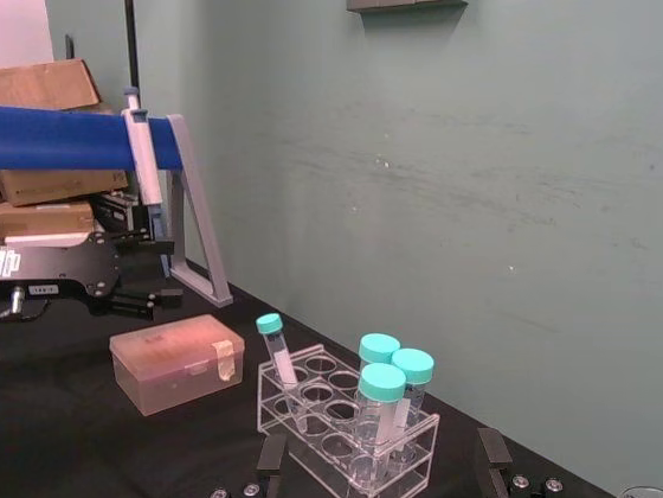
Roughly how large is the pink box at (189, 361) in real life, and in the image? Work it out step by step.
True size ≈ 13.3 cm
Edges: (116, 379), (243, 349)
Apparent size = √((243 - 116)² + (379 - 349)²) = 130 px
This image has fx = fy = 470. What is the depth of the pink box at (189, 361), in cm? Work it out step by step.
Depth = focal length × true size / apparent size = 470 × 13.3 / 130 = 48.1 cm
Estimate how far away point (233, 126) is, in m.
1.338
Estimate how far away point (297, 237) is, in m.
1.246
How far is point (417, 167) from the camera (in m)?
0.930
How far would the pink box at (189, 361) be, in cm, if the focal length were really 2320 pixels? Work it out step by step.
Depth = focal length × true size / apparent size = 2320 × 13.3 / 130 = 237.4 cm
